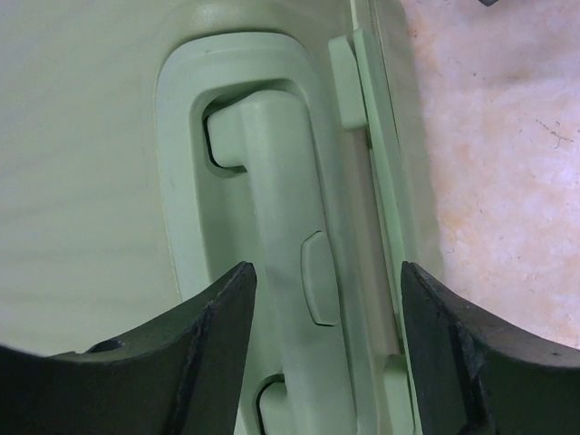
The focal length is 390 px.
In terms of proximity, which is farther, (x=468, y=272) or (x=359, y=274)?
(x=468, y=272)

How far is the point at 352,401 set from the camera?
0.604 feet

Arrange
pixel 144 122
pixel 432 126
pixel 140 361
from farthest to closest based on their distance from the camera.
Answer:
pixel 432 126 > pixel 144 122 > pixel 140 361

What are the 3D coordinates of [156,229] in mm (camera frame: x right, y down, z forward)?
(-67, 6, 204)

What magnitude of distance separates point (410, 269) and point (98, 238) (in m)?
0.186

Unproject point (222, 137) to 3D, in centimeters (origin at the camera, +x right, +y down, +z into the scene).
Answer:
(-2.9, -3.5, 17.6)

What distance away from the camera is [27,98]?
0.850 ft

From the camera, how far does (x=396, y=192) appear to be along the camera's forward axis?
200 mm

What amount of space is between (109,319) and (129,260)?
0.165 feet

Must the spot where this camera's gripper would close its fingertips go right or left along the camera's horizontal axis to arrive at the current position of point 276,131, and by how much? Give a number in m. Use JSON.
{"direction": "left", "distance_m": 0.019}

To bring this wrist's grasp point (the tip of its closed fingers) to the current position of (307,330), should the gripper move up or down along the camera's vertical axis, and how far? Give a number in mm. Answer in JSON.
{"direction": "down", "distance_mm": 30}

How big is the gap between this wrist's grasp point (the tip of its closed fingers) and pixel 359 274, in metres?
0.039

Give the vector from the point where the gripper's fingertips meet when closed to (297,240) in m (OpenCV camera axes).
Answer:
(-0.011, -0.010, 0.015)

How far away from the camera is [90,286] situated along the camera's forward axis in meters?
0.255

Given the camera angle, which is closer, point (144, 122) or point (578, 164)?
point (144, 122)

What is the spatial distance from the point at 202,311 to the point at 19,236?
10.64 inches

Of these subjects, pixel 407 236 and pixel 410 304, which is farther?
pixel 407 236

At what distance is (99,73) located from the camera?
0.689ft

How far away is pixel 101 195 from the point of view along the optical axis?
229 mm

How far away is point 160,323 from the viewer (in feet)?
0.291

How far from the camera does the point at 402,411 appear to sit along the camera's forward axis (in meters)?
0.205

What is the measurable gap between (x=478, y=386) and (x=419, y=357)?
1.89 inches

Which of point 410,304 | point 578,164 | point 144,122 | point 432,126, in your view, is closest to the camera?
point 410,304

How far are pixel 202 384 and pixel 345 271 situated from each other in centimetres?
9.8

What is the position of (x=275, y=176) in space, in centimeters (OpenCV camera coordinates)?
(-0.6, -1.7, 16.3)

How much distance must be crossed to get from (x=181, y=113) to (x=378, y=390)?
164 mm

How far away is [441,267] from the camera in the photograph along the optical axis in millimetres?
364
